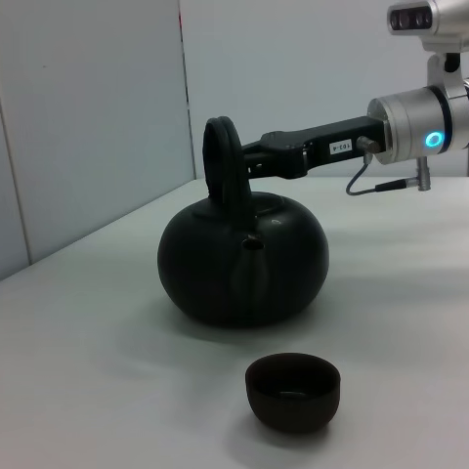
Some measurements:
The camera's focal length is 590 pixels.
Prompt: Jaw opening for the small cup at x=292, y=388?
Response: 4.7 centimetres

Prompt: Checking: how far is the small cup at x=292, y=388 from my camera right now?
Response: 35.1 centimetres

